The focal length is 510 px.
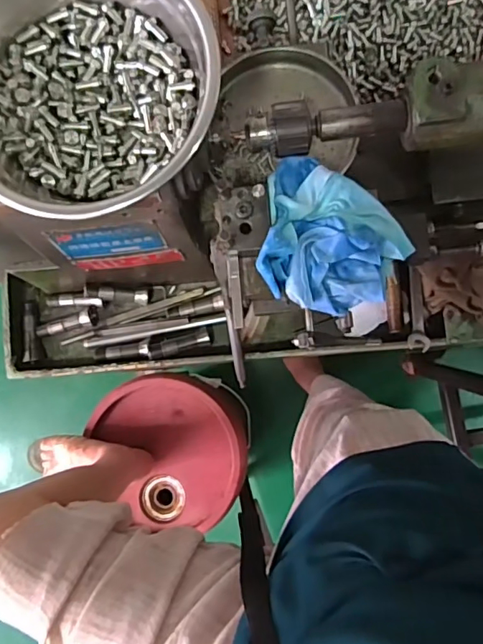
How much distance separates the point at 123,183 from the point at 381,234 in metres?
0.201

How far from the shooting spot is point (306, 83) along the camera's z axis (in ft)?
1.550

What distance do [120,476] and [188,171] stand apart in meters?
0.550

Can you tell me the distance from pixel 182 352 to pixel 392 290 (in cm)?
26.2

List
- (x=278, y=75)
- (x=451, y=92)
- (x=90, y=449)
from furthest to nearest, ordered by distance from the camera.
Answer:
(x=90, y=449) > (x=278, y=75) > (x=451, y=92)

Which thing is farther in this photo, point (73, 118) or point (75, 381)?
point (75, 381)

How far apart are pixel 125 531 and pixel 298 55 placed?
0.529 meters

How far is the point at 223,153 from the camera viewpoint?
477 millimetres

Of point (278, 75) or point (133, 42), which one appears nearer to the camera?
point (133, 42)

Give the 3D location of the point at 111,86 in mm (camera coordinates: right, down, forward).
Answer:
(-90, -163, 354)

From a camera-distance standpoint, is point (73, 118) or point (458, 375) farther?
point (458, 375)

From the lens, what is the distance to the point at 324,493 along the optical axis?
1.603 feet

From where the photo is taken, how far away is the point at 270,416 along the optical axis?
1.302 meters

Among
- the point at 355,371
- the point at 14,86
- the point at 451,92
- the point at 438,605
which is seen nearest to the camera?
the point at 438,605

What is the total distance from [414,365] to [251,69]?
92.5cm

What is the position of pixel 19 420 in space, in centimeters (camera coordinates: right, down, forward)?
(-59.6, 26.4, 138.1)

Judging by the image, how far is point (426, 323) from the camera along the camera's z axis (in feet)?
2.005

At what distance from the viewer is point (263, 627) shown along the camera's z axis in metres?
0.402

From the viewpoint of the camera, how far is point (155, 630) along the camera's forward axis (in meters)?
0.472

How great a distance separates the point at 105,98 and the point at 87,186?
6.4 centimetres

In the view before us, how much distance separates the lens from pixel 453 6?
1.943ft

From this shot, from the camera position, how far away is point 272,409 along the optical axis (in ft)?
4.268

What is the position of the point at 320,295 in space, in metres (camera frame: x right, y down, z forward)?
(0.062, -0.021, 0.404)
